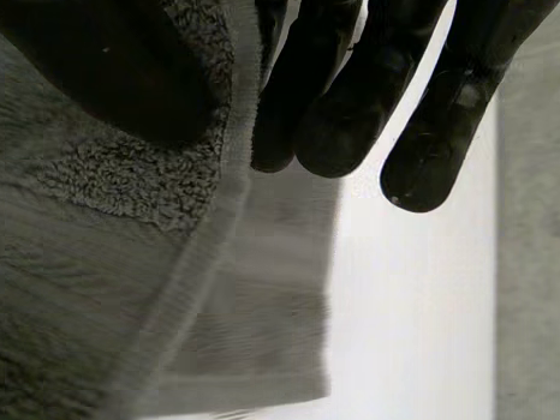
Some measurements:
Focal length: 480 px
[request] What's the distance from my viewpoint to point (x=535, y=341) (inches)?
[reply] Approximately 20.5 inches
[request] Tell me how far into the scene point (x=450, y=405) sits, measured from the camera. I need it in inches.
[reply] Approximately 18.9 inches
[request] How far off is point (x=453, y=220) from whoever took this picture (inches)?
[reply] Approximately 19.7 inches
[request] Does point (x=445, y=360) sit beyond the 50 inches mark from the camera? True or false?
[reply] False
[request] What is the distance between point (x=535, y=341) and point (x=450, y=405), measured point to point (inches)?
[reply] Approximately 5.0 inches
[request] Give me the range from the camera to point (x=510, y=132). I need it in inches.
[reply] Approximately 22.4 inches
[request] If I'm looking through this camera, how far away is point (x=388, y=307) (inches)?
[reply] Approximately 16.8 inches
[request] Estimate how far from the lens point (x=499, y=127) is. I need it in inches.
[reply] Approximately 22.8 inches
